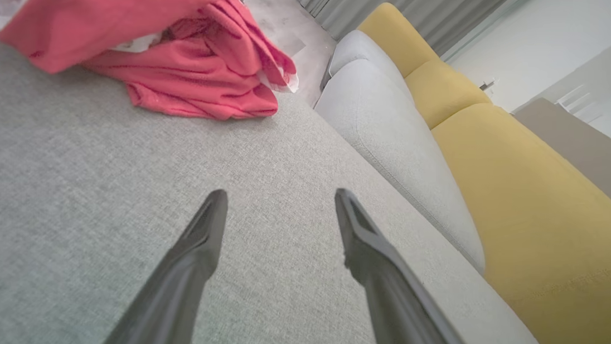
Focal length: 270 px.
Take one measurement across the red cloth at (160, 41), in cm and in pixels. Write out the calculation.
Actual size ≈ 16.6 cm
Edge pixels: (1, 41), (268, 41)
Size in pixels = 268 − 1 = 267 px
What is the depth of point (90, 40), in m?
0.130
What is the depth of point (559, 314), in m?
0.634
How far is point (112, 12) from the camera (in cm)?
12.9
